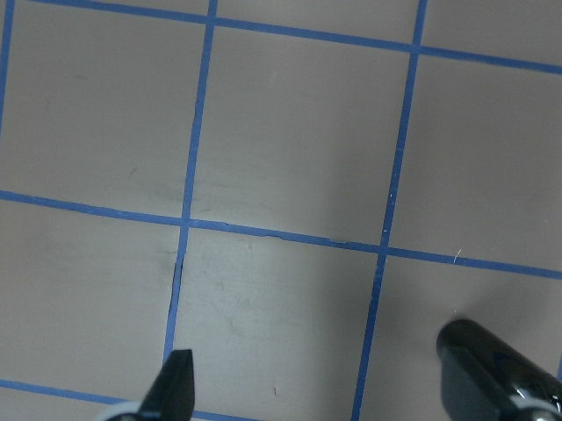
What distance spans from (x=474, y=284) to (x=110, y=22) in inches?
20.99

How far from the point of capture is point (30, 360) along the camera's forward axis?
506 mm

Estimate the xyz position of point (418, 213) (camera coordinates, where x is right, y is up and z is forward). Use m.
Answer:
(0.159, -0.004, 0.484)

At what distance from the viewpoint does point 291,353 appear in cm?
49.9

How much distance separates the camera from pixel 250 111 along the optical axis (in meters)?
0.479

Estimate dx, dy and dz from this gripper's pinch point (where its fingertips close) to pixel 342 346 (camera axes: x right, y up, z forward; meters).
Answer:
(0.059, -0.109, 0.336)

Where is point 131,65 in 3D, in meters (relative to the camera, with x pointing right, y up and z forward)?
(-0.181, 0.171, 0.479)

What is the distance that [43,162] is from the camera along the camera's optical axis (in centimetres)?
48.8

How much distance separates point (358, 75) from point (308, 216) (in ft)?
0.573

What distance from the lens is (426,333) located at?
0.493m

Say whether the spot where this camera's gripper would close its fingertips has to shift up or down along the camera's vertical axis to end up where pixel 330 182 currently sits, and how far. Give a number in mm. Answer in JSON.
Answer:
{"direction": "up", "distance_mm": 91}

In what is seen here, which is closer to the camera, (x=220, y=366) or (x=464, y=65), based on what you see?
(x=464, y=65)

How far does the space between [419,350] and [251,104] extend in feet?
1.178

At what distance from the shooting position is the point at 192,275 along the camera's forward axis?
0.494 metres

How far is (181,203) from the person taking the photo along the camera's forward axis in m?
0.489

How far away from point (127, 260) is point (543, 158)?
1.674 feet

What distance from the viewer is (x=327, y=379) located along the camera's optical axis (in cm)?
50.0

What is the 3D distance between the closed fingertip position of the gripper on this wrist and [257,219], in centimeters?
33.4

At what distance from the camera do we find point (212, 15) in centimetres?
47.3

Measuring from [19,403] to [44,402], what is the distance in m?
0.032

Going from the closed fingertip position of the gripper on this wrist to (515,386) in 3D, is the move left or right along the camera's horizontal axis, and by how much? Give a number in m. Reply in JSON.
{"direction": "right", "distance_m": 0.184}

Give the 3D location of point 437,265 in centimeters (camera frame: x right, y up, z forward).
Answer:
(18.3, -6.7, 48.7)

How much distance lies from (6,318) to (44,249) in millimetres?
102

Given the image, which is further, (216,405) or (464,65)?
(216,405)
